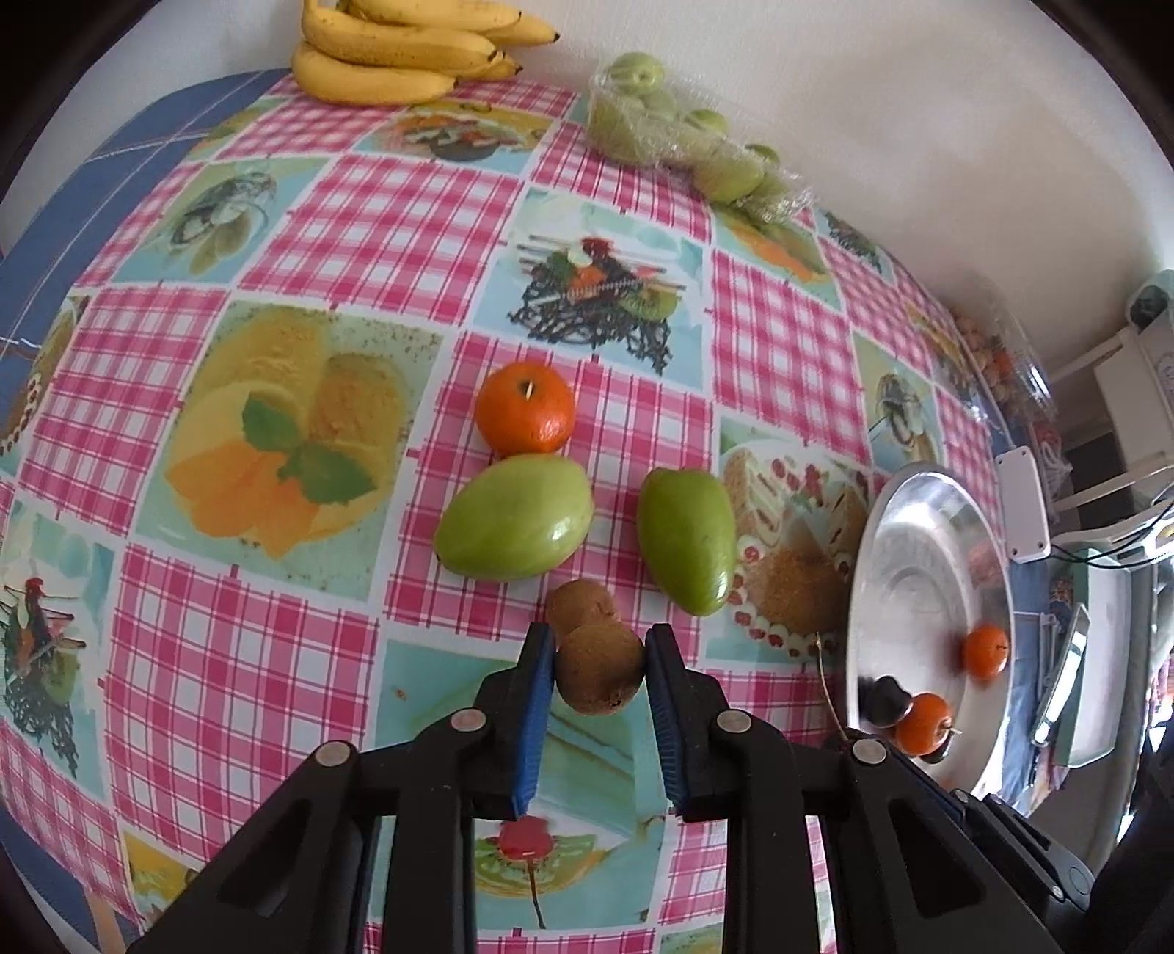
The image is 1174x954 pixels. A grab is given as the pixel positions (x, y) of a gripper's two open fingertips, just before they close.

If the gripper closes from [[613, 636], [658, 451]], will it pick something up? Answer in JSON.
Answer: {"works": false, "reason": "slips"}

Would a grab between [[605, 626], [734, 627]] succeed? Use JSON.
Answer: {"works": false, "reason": "slips"}

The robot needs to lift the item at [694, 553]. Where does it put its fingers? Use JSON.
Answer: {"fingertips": [[635, 443], [721, 641]]}

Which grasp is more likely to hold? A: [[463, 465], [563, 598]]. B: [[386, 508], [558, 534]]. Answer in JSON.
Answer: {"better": "A", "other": "finger_hits_object"}

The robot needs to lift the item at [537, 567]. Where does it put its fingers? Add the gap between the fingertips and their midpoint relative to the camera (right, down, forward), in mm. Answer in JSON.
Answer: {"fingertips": [[508, 616], [509, 447]], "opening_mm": 62, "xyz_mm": [-31, 4, 156]}

